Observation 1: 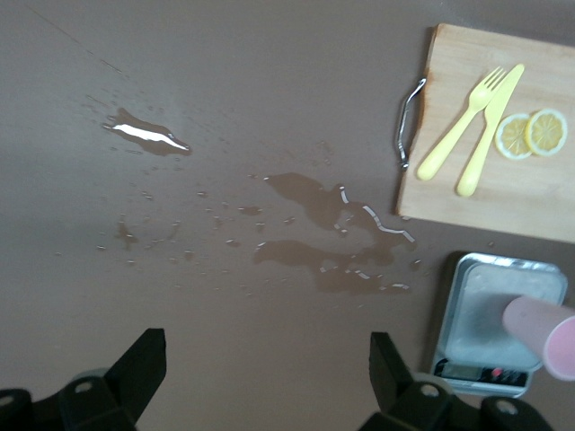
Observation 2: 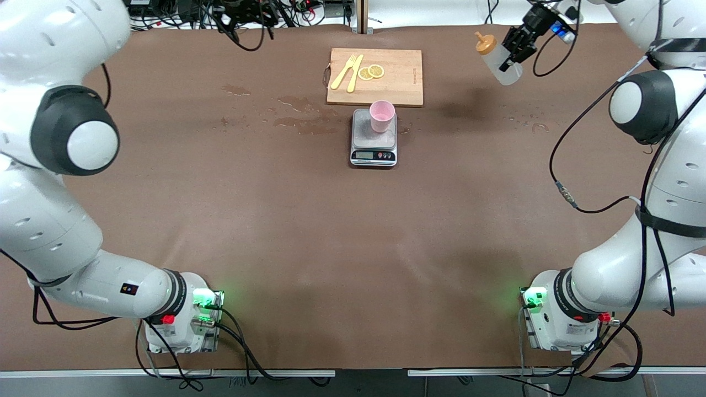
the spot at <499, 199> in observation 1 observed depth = 46 cm
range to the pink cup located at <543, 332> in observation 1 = 39 cm
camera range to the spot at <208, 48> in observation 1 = 42 cm
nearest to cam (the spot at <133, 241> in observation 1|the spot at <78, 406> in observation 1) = The spot at <78, 406> in observation 1
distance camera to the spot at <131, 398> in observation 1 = 12 cm
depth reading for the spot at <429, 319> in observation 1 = 50 cm
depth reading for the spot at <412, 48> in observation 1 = 44 cm
